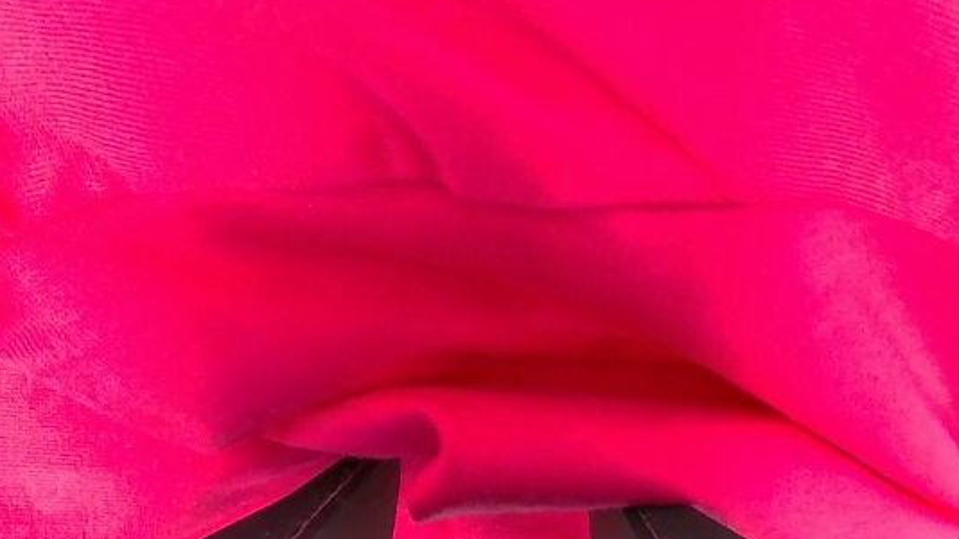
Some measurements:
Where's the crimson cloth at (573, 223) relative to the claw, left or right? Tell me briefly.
Right, judging by the image.
